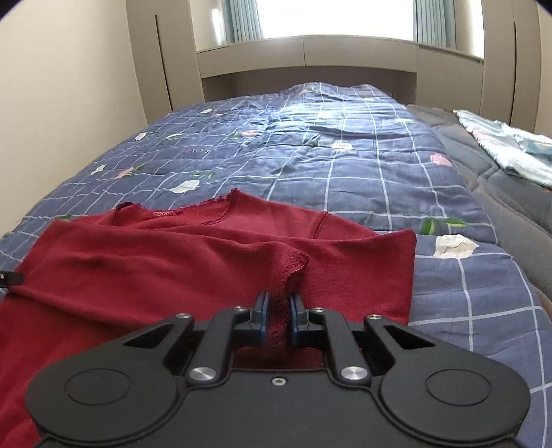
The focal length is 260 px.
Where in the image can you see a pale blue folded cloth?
(507, 152)

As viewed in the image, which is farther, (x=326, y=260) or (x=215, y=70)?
(x=215, y=70)

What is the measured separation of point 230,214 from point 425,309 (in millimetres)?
208

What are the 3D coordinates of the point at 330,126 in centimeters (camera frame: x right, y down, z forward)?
(10.2, -22.4, 48.3)

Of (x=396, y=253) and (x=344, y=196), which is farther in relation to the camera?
(x=344, y=196)

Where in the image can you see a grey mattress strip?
(511, 207)

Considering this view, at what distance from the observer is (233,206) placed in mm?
281

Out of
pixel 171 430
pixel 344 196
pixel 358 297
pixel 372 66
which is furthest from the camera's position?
pixel 372 66

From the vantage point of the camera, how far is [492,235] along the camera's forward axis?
20.9cm

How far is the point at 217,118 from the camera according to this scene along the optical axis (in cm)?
73.5

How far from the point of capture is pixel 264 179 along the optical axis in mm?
329

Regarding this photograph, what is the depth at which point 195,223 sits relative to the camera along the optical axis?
256 millimetres

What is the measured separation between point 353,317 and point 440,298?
7.7 cm

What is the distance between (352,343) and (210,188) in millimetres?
299

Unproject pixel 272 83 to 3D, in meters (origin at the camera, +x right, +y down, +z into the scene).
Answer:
(-0.052, -1.027, 1.508)

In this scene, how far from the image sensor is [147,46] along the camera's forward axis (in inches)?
49.70

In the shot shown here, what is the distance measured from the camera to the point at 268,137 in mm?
469

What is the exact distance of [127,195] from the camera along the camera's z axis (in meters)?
0.380

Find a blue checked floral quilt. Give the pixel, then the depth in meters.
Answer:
[345, 165], 0.340 meters

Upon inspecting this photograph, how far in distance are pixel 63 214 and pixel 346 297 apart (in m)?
0.505
